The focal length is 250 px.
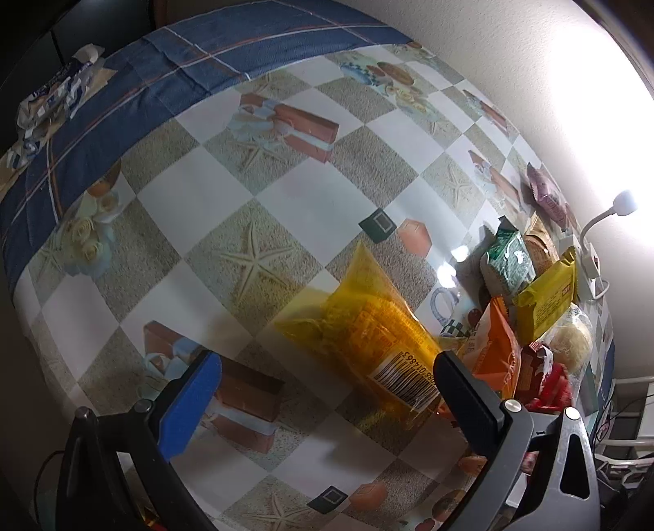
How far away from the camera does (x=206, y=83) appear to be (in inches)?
6.48

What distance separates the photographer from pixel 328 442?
0.449 feet

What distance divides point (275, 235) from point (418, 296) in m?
0.108

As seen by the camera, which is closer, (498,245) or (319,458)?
(319,458)

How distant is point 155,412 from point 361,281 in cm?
10.6

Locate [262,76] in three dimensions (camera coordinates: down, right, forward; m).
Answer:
(-0.201, -0.063, 0.180)

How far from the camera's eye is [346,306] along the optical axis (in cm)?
12.0

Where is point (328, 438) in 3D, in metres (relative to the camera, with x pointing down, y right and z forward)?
(0.101, 0.001, 0.137)

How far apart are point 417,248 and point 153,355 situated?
0.195 metres

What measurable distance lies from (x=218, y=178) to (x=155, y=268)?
74mm

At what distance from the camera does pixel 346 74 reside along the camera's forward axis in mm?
205

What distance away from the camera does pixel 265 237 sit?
6.02 inches

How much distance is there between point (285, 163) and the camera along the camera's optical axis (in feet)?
0.544

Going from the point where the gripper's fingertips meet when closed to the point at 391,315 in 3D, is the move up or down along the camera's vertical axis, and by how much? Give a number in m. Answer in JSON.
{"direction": "up", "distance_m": 0.018}

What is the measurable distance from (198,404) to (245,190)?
132 millimetres

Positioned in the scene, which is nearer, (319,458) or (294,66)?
(319,458)

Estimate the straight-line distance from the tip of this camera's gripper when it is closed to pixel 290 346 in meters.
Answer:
0.025

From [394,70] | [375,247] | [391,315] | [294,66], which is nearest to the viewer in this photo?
[391,315]

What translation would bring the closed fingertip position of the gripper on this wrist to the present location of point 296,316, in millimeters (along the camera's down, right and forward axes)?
(-13, -18, 18)

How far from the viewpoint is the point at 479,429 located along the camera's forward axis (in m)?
0.063

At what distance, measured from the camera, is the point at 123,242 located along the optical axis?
12.7 centimetres

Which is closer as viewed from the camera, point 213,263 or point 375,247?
point 213,263

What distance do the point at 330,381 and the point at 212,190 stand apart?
0.480ft

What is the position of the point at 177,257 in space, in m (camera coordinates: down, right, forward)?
(-0.015, -0.092, 0.136)

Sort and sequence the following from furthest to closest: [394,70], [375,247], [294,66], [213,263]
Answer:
[394,70] > [294,66] > [375,247] > [213,263]

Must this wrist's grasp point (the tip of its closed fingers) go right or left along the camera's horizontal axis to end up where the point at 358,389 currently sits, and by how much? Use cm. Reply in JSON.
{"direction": "right", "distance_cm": 2.1}

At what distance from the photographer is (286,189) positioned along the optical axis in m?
0.162
